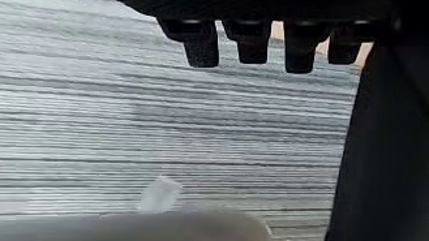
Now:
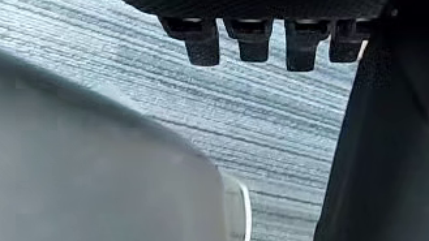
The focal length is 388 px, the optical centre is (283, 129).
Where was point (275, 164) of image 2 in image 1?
[293, 180]
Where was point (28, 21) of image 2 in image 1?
[49, 103]
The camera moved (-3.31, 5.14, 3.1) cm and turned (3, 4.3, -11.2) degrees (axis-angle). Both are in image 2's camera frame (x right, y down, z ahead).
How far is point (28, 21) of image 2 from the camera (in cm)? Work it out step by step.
In image 1: (49, 103)
Lens distortion: small
Corrected for the turn = (49, 103) rotated by (-3, -4.3, 11.2) degrees = (17, 73)
Disparity in y = 73 - 21 = 52 px
Pixels from centre = 73 - 129 = -56 px
Depth = (focal length · move down - pixels from centre · move ahead) / disparity = (388 · 5.14 - (-56) · 3.1) / 52 = (1994.32 - (-173.6)) / 52 = 2167.92 / 52 = 41.7 cm
